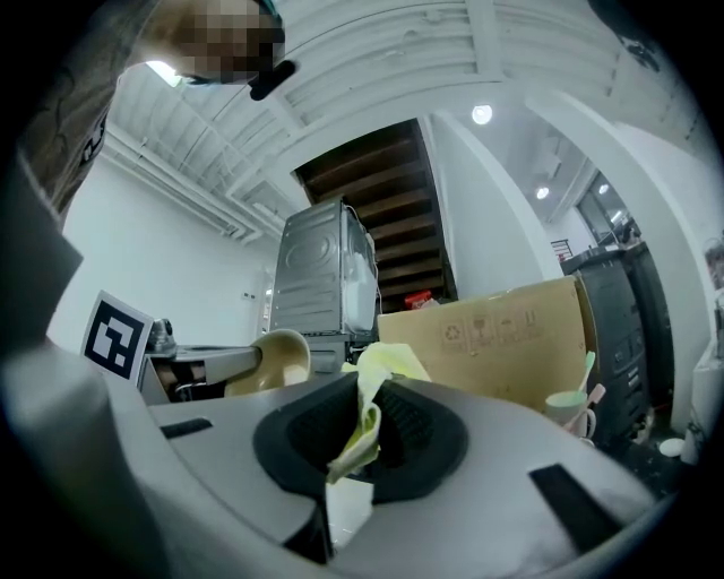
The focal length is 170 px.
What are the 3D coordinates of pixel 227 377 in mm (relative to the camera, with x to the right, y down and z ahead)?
(-145, 98, 141)

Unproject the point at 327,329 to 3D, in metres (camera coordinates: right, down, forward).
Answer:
(-0.161, 0.196, 0.735)

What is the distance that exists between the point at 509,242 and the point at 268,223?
2.340m

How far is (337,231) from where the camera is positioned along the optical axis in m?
0.893

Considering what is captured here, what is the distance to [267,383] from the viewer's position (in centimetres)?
18.4

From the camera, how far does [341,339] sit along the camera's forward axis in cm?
69.8

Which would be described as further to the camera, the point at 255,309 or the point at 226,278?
the point at 255,309

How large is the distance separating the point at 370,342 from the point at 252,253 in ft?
7.793

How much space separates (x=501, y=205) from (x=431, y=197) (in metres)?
0.990

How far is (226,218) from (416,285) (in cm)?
249.2

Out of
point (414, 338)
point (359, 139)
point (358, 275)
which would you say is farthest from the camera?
point (359, 139)

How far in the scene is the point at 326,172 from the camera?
57.92 inches

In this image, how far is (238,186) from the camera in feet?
4.415

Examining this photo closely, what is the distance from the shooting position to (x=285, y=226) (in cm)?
109.3

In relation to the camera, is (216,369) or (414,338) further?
(414,338)

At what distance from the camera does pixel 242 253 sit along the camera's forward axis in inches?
84.48

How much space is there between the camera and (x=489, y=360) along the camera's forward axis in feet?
0.958

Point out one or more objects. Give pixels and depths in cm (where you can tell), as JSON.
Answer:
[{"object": "bowl", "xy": [279, 357], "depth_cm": 19.9}, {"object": "cloth", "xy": [368, 413]}]
